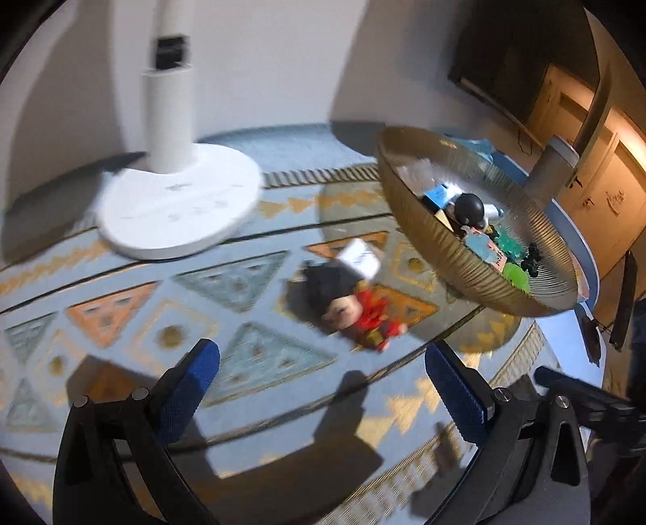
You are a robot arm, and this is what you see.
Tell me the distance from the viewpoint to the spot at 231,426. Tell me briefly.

10.5 cm, roughly.

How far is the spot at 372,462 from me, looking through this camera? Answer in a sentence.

The depth is 10.7 cm.

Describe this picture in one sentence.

A robot's gripper jaws reach over a table with a blue and orange patterned cloth, where a small doll in red lies near a metallic bowl of odds and ends and a white stand with a round base.

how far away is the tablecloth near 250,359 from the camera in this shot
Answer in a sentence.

It's 13.2 cm away.

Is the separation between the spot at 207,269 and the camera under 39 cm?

yes

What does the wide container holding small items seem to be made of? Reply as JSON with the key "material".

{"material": "metal"}

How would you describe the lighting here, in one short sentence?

The light is uneven, with bright patches and strong dark shadows across the table.

